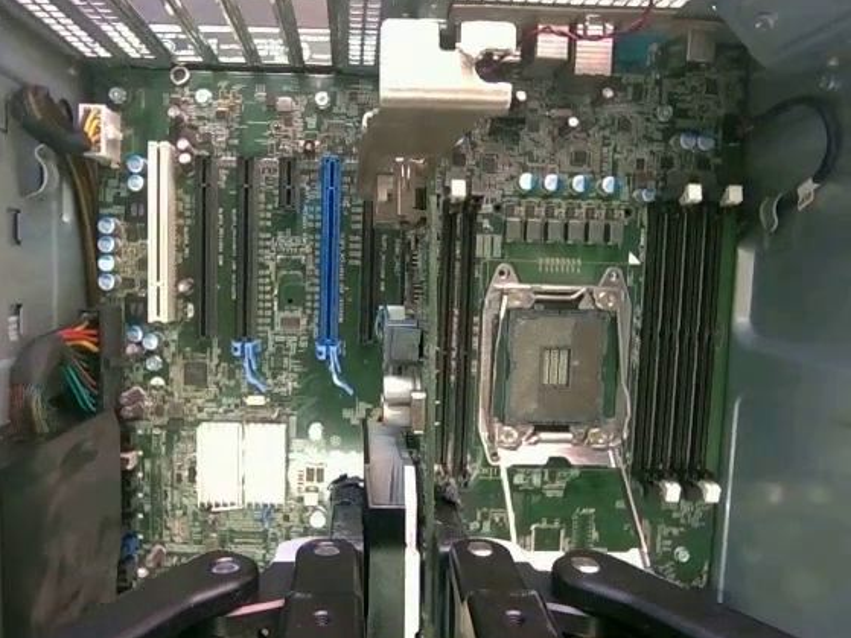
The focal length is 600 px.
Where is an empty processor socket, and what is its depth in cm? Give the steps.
Location: (554, 358)
Edges: (552, 457), (557, 285)
Size in the image = √((557 − 552)² + (457 − 285)²) = 172 px
Actual size ≈ 8.6 cm
Depth = focal length × actual size / size in the image = 600 × 8.6 / 172 = 30.0 cm
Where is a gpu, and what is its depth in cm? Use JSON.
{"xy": [393, 495], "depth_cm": 13.3}
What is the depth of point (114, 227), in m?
0.29
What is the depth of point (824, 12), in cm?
21.0
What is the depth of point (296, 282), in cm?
30.0
